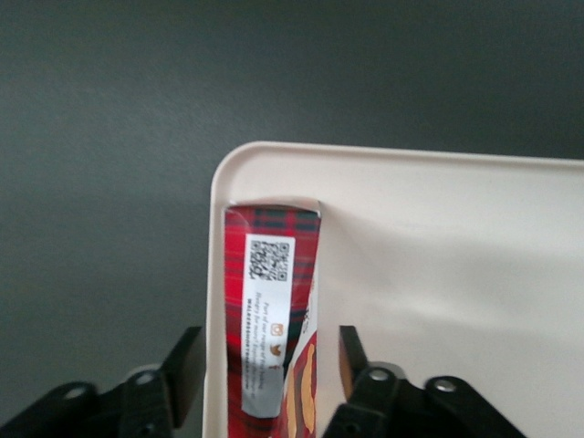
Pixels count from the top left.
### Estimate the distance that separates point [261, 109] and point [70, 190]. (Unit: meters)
0.152m

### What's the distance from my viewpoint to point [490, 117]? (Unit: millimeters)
228mm

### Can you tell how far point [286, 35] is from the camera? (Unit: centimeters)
23.5cm

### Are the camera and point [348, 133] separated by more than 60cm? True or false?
false

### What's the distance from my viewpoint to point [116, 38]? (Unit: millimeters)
244mm

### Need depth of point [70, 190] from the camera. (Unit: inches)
10.1in

